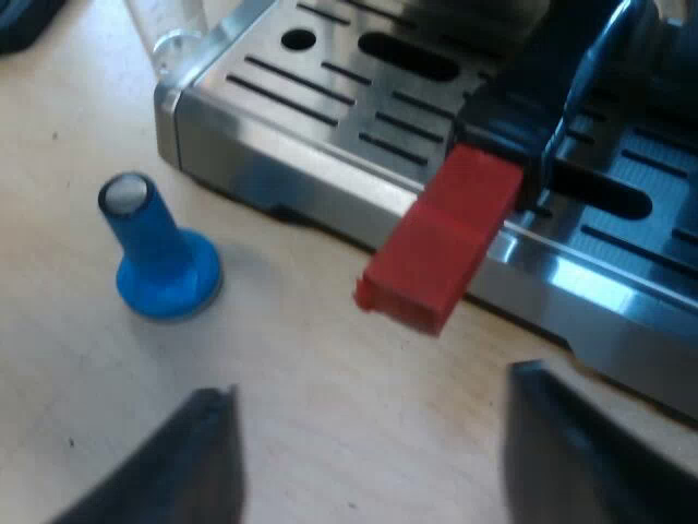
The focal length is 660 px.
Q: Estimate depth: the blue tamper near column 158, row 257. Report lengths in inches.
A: Somewhere near 12.2 in.
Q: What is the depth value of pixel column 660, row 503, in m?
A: Looks like 0.074 m.
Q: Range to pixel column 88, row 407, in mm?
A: The camera is 313 mm from pixel column 88, row 407.
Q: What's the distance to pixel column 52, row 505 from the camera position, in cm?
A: I'd say 29.0 cm.
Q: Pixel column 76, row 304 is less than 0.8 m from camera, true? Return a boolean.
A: true
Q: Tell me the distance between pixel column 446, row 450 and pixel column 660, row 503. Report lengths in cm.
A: Straight line: 22.5 cm.
